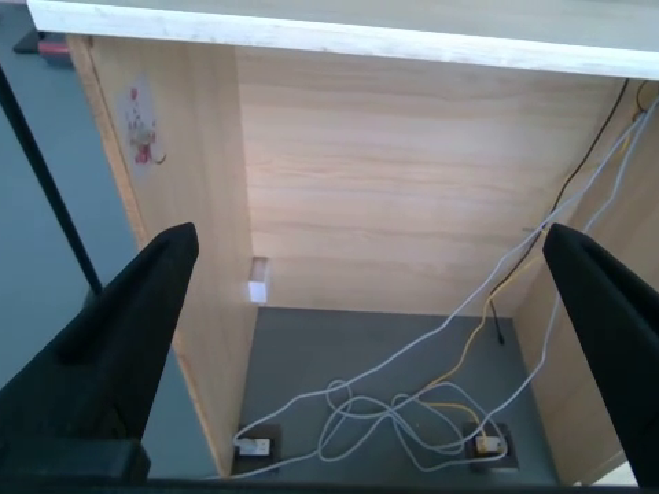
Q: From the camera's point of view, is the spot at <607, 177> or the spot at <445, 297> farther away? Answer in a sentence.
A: Out of the spot at <445, 297> and the spot at <607, 177>, the one further from the camera is the spot at <445, 297>.
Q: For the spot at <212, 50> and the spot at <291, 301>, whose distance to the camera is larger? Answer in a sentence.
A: Comparing the spot at <291, 301> and the spot at <212, 50>, the more distant object is the spot at <291, 301>.
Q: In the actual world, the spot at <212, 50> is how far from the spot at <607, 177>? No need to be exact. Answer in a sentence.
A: The spot at <212, 50> and the spot at <607, 177> are 82 cm apart.
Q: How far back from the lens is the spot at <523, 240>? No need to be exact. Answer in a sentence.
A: The estimated depth of the spot at <523, 240> from the camera is 115 cm.
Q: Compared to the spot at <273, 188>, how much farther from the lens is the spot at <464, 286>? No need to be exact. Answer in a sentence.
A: Compared with the spot at <273, 188>, the spot at <464, 286> is farther from the lens by 24 cm.
